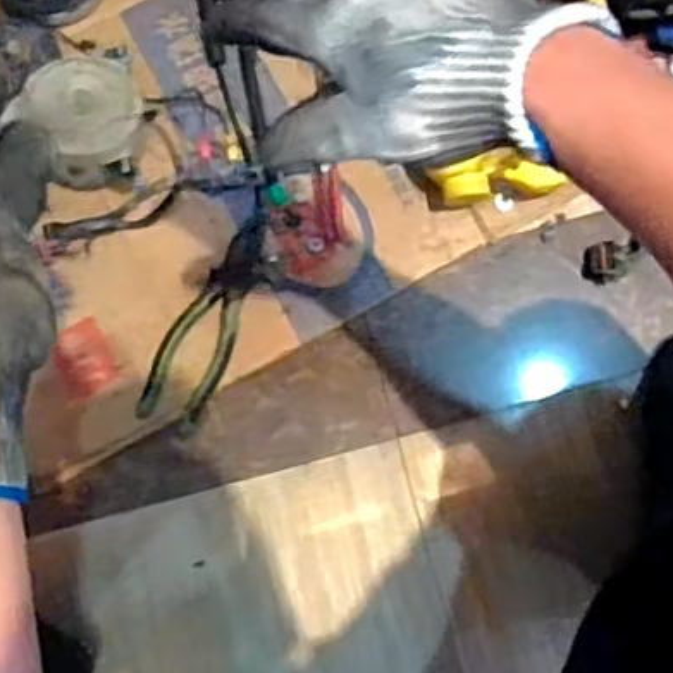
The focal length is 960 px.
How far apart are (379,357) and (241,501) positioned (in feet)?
0.573

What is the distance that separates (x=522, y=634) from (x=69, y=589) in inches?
15.19

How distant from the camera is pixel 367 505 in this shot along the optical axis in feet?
2.794

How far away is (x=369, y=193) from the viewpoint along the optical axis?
0.865 meters

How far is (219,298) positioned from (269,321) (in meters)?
0.048

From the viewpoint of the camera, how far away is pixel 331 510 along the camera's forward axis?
852 millimetres

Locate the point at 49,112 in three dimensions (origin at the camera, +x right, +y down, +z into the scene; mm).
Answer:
(-242, -189, 819)

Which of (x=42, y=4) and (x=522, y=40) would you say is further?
(x=42, y=4)

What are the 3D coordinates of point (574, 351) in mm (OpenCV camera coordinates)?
(215, 14, 862)

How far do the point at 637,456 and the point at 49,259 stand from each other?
55.0 centimetres

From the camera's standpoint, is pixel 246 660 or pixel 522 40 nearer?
pixel 522 40

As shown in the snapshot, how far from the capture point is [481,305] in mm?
875

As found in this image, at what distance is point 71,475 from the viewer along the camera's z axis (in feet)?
2.805

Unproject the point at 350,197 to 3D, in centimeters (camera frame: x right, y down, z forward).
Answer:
(1.2, -12.5, 86.1)

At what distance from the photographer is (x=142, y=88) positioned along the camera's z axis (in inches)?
35.05

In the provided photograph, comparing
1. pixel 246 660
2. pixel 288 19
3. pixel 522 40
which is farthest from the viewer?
pixel 246 660

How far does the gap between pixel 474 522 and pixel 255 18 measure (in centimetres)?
55.6

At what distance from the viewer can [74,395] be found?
0.853 m

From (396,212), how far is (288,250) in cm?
10.4

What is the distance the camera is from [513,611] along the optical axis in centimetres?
83.9

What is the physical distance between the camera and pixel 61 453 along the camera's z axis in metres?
0.850

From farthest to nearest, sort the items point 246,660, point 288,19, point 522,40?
point 246,660 → point 288,19 → point 522,40

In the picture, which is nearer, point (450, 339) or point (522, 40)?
point (522, 40)
